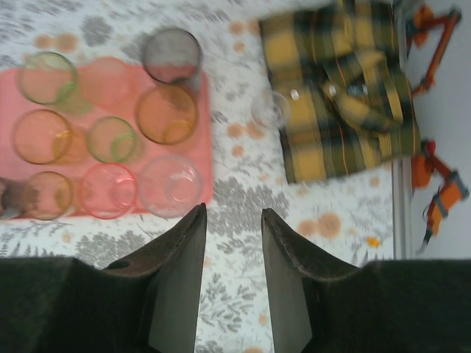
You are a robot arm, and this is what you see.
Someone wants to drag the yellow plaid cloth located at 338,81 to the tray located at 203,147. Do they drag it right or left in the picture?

left

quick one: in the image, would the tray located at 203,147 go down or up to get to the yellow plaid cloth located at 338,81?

up

